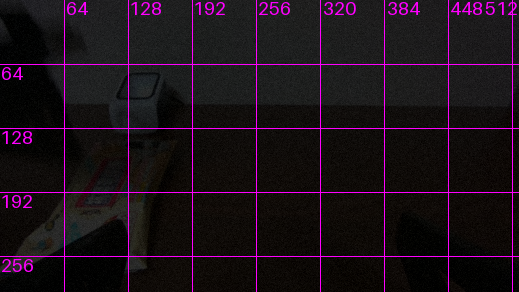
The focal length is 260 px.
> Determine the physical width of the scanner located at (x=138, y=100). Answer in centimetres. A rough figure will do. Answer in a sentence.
It's about 11 cm across.
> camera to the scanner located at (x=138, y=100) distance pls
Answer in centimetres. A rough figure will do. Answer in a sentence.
It's roughly 47 cm from the lens.
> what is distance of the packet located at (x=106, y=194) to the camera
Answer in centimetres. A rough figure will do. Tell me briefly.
About 30 cm from the camera.
